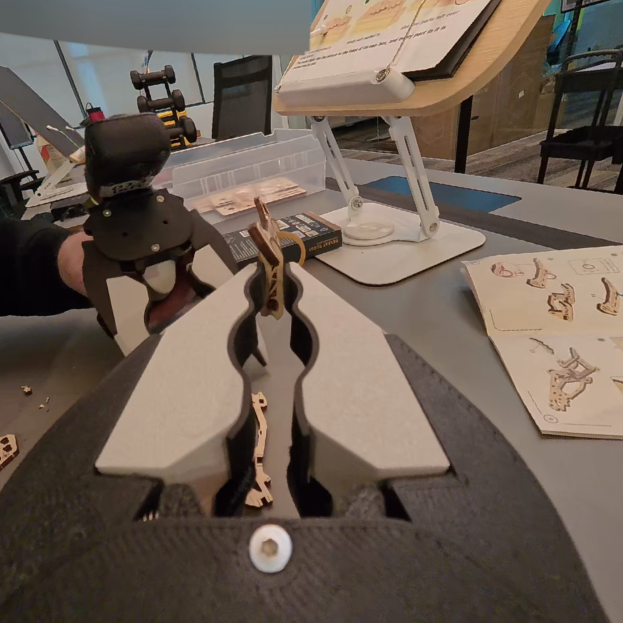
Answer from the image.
I'd like the distance from the camera to the spot at pixel (272, 307). (Unit: centimetres)
14.8
How far does the camera sit from the open instruction leaflet @ (598, 335)? (Unit: centimetres)
26.8
please estimate depth for the tilted book stand @ (508, 52)
(Unit: centimetres)
23.5
Tell me how far it is between the tilted book stand @ (508, 52) and the open instruction leaflet @ (598, 335). (Unit: centimetres)
19.5
Measured from the camera, is the spot at pixel (285, 424) farther than the spot at pixel (415, 47)?
Nope.
What's the z-distance of the spot at pixel (600, 368) from the camera? (Unit: centimetres)
24.5
Tell me how far into the scene the spot at pixel (592, 178) sits, measured from the camera. (Unit: centimetres)
247.5
What depth would a depth sensor at the camera report for the spot at pixel (601, 57)? (Unit: centimetres)
320.7
